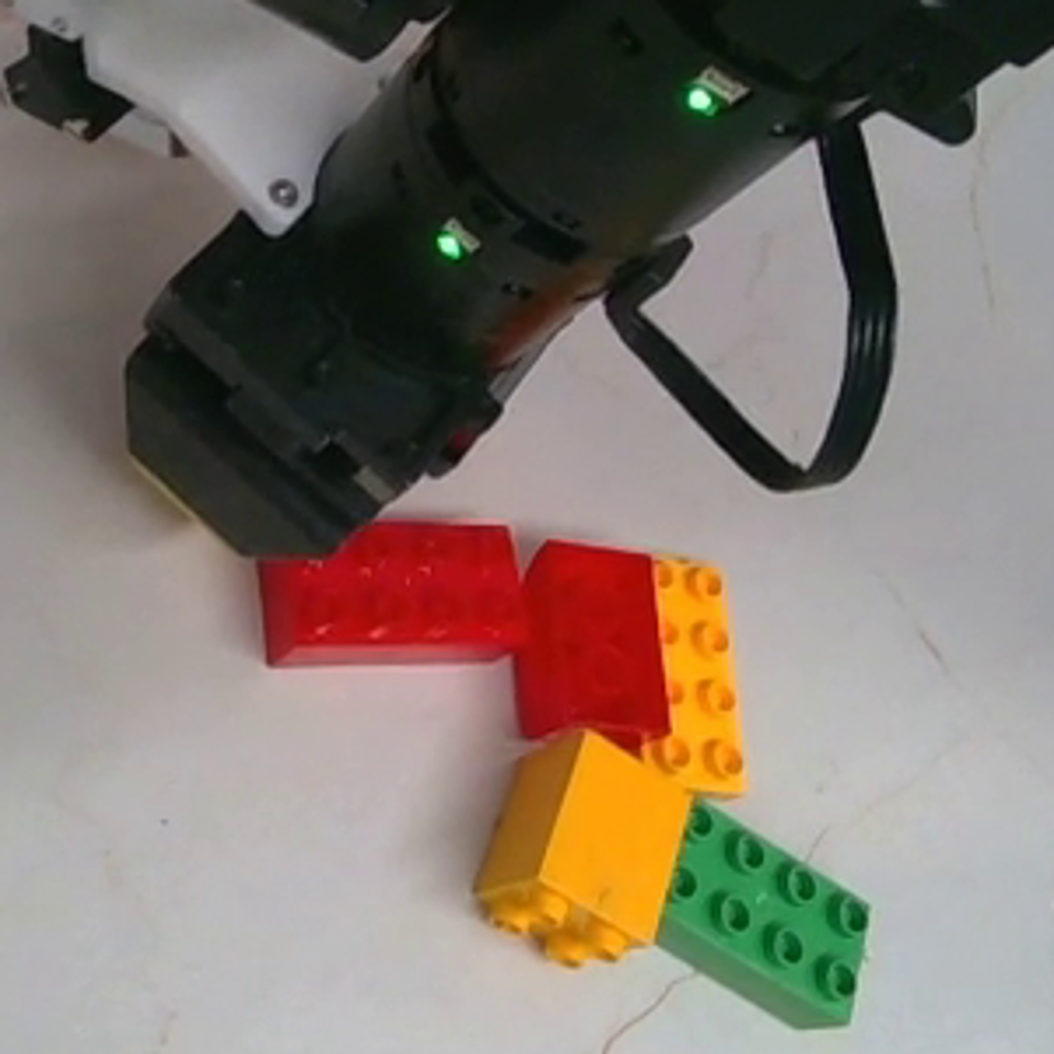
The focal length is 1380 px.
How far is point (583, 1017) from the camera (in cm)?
32.4
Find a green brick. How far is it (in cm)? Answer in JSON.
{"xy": [751, 912], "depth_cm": 33.0}
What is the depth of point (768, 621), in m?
0.400
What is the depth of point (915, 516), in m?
0.443
